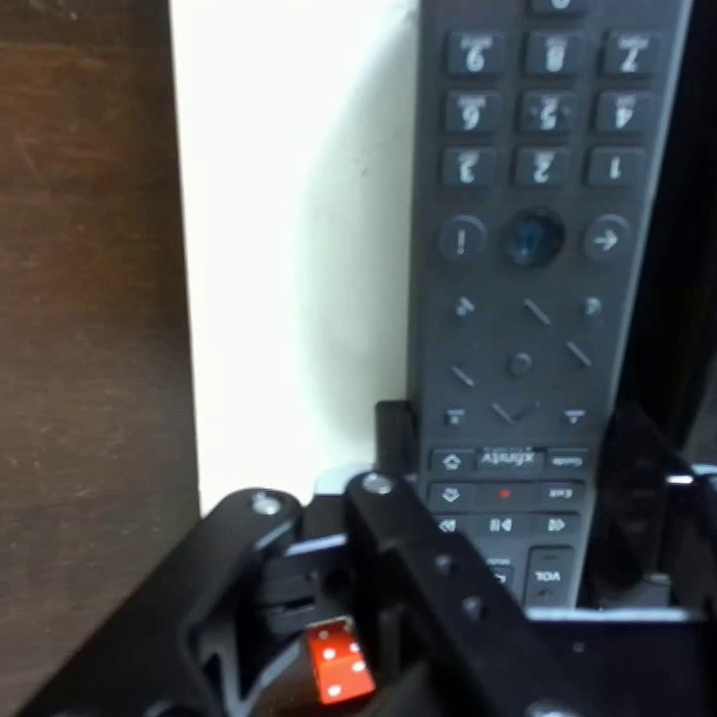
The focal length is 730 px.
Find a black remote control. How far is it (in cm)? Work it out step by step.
Location: (533, 250)
Edge pixels: (410, 293), (630, 304)
Apparent size = sqrt((630 - 410)**2 + (304 - 293)**2) = 220 px
Physical size ~ 4.4 cm
Distance = focal length * physical size / apparent size = 730 * 4.4 / 220 = 14.6 cm
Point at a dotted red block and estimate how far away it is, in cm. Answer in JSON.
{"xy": [339, 665], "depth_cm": 19.5}
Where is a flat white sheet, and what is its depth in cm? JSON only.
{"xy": [266, 298], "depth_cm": 15.8}
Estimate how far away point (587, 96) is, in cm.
12.9
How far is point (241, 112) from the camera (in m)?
0.142
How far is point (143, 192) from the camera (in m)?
0.146
